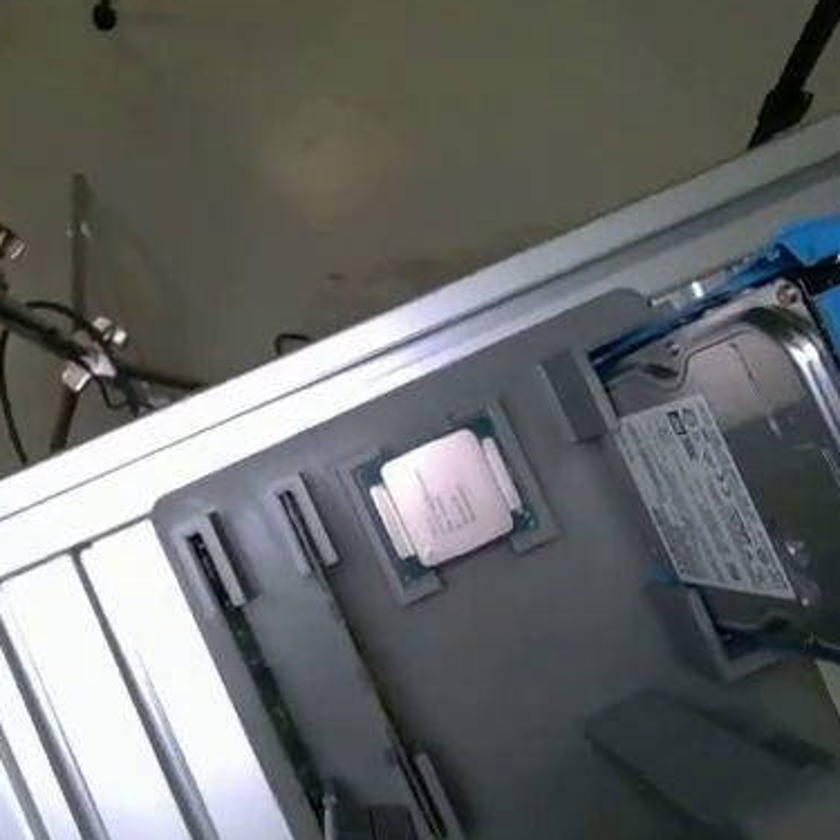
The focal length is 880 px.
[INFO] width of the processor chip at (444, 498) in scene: 2 in.
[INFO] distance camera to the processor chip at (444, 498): 13 in.
